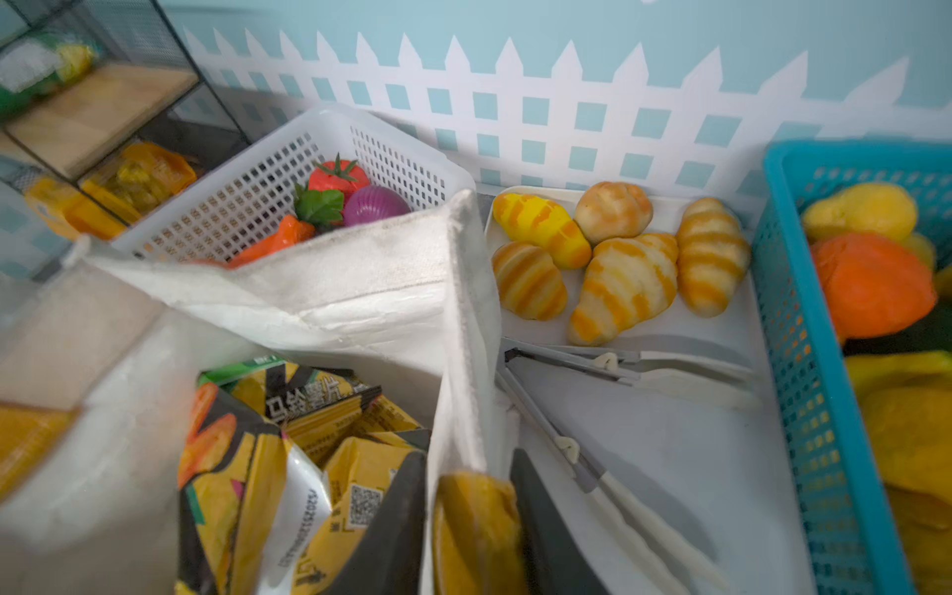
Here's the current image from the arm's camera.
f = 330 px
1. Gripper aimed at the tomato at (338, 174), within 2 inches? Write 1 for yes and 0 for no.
0
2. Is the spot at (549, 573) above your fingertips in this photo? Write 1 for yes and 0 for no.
0
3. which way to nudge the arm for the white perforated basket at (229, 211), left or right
left
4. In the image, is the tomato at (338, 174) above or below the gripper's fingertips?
above
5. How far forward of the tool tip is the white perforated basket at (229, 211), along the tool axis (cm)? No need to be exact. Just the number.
31
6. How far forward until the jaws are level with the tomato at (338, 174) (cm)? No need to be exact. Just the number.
35
